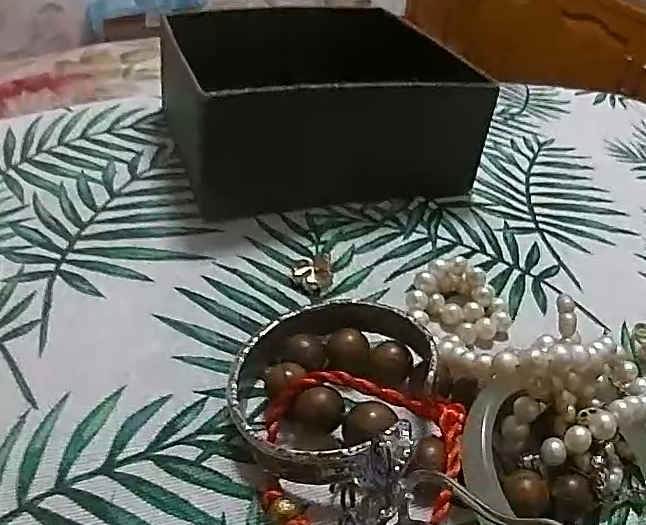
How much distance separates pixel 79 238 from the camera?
0.780 ft

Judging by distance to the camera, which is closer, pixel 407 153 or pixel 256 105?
pixel 256 105

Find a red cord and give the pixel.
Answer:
(453, 423)

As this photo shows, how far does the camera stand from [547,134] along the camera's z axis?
1.199ft

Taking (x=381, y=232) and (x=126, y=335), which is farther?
(x=381, y=232)

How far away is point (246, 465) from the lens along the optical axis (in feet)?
0.524

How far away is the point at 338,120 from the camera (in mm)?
239

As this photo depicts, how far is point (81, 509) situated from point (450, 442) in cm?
10.0

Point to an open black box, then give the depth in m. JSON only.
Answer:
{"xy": [325, 117], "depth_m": 0.236}

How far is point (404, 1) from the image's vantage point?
2.268 meters

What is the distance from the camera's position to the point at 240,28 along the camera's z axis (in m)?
0.322

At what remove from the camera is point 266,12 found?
1.059ft

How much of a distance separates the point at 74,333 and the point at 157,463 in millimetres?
62

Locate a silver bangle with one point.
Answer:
(315,417)

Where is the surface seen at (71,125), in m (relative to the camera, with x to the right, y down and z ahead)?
(-0.138, -0.081, 0.316)

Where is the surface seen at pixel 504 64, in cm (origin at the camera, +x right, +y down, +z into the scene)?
(55.0, -64.7, 182.6)

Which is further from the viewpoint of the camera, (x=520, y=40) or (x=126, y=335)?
(x=520, y=40)

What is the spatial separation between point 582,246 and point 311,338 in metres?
0.150

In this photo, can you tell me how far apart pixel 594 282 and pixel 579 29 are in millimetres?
1546

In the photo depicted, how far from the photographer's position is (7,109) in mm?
1034

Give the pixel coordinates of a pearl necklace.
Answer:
(535, 367)
